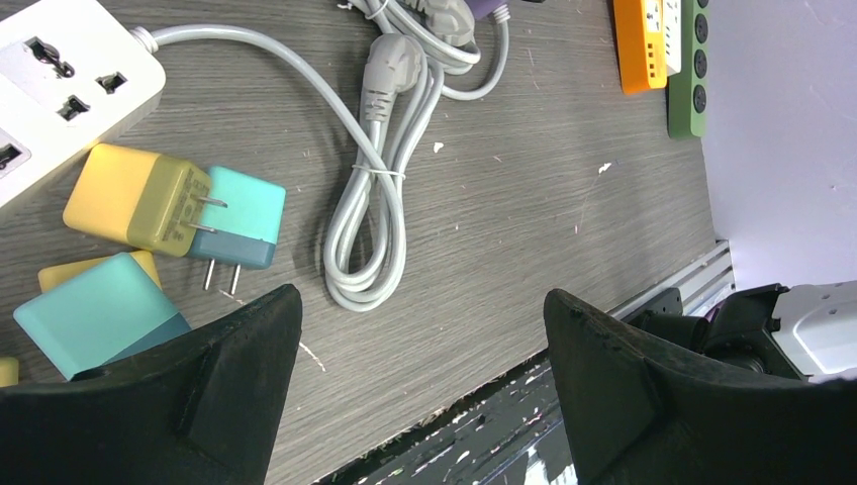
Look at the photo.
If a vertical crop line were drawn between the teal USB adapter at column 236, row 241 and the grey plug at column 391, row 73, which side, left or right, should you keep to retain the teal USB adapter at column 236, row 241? left
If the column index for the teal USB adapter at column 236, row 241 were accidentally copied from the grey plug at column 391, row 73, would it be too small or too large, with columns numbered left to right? too large
